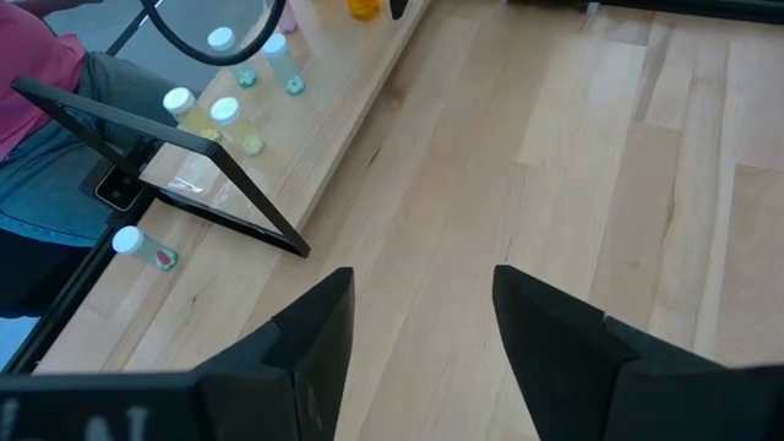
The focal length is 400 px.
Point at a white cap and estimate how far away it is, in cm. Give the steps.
Position in the image: (129, 238)
Edge pixels: (116, 251), (138, 229)
Span in pixels = sqrt((138 - 116)**2 + (251 - 229)**2) = 31 px
Physical span ~ 2.7 cm
Depth = focal length * physical span / span in pixels = 400 * 2.7 / 31 = 34.8 cm
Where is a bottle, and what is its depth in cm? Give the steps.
Position in the image: (276, 53)
Edge pixels: (270, 36), (295, 95)
Span in pixels = sqrt((295 - 270)**2 + (95 - 36)**2) = 64 px
Physical span ~ 6.4 cm
Depth = focal length * physical span / span in pixels = 400 * 6.4 / 64 = 40.0 cm
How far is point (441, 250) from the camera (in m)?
0.379
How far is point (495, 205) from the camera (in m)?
0.389
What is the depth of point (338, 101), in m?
0.421
